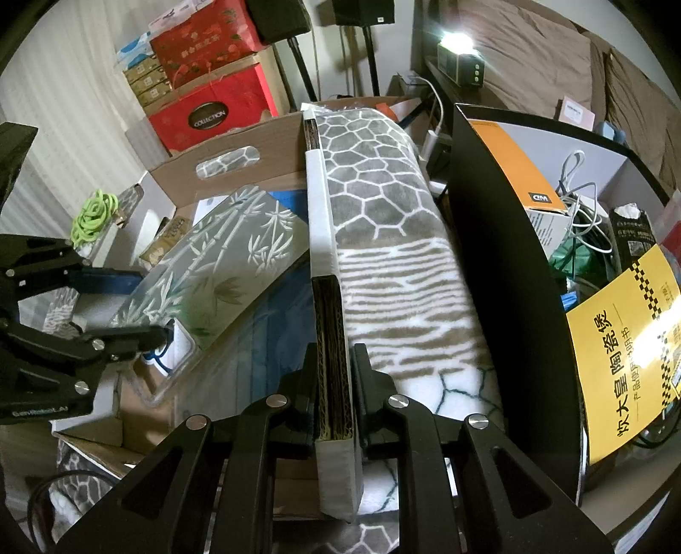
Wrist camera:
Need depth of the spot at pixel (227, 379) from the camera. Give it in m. 0.133 m
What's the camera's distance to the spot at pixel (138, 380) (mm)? 142 mm
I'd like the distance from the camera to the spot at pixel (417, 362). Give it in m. 0.127 m
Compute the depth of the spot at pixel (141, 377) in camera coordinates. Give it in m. 0.142 m
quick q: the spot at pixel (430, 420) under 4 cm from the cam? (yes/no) no
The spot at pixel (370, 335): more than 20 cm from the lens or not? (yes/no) no
